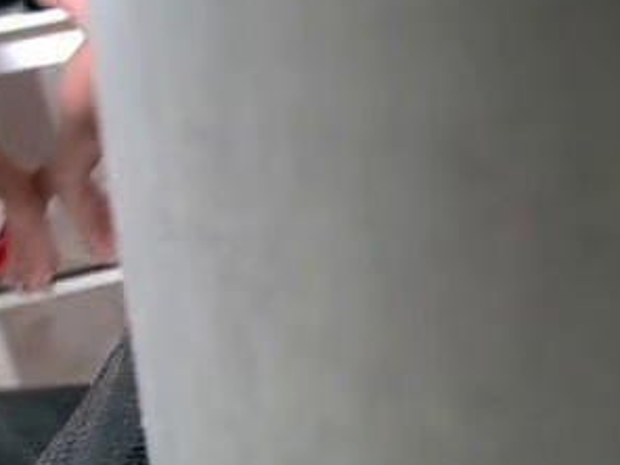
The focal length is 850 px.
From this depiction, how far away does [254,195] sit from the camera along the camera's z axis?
49mm

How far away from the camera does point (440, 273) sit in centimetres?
4.8

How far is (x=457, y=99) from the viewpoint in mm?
44

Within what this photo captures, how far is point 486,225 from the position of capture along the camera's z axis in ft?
0.15

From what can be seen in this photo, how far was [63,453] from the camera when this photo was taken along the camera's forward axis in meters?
0.07

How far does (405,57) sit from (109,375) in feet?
0.15

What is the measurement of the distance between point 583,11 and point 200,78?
2.1 centimetres

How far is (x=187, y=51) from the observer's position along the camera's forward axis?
48mm

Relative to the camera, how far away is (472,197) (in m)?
0.05

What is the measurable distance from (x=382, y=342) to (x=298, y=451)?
1.0cm

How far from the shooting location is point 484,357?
0.05 m

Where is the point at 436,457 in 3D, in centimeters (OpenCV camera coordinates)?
(0.8, 1.4, 5.3)

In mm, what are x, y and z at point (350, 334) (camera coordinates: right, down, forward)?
(3, 6, 51)

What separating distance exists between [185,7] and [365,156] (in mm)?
13

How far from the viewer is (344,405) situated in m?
0.05

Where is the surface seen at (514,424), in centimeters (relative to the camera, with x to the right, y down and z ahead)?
(1.2, 1.2, 5.1)
